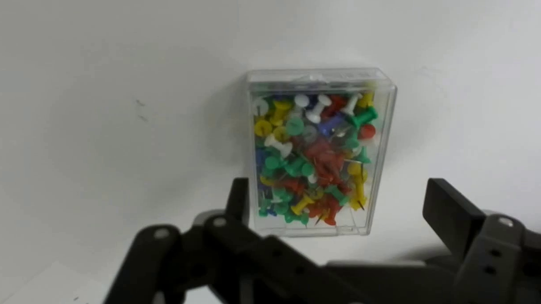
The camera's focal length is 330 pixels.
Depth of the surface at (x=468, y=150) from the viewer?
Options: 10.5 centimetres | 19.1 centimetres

19.1 centimetres

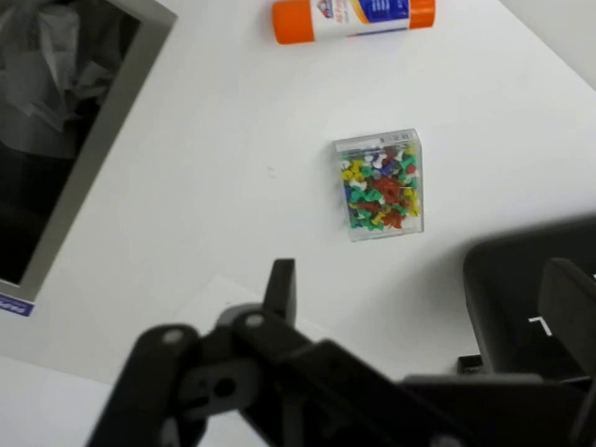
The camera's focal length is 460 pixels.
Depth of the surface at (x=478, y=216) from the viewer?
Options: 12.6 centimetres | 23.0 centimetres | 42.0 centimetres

42.0 centimetres

